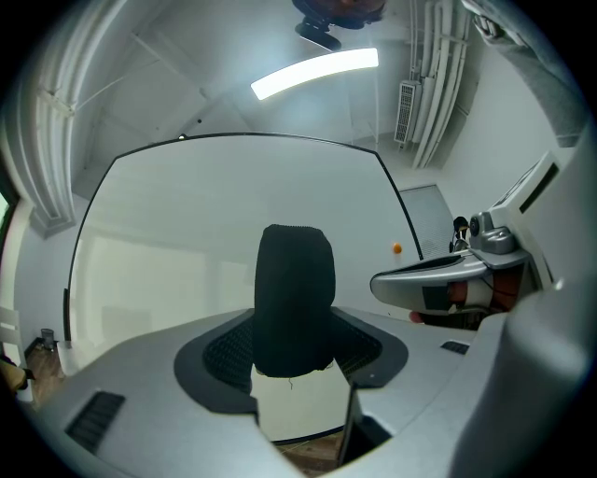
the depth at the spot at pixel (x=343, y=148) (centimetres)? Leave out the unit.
50.6
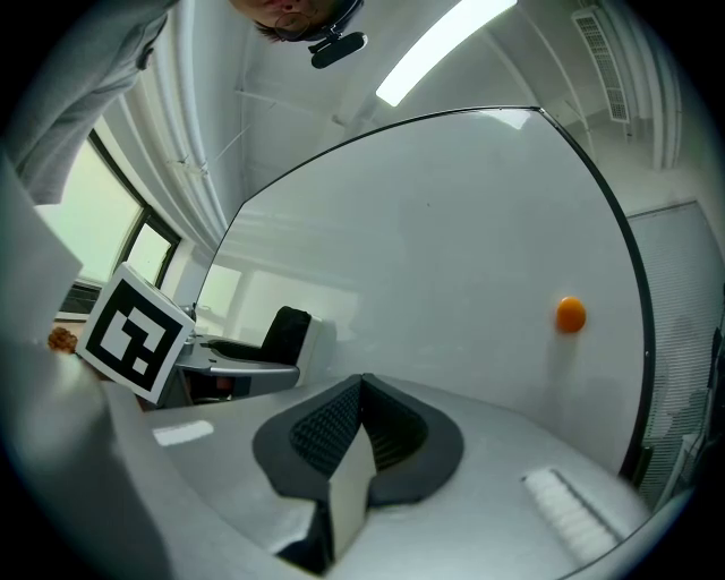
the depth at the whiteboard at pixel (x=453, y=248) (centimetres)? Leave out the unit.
16.9
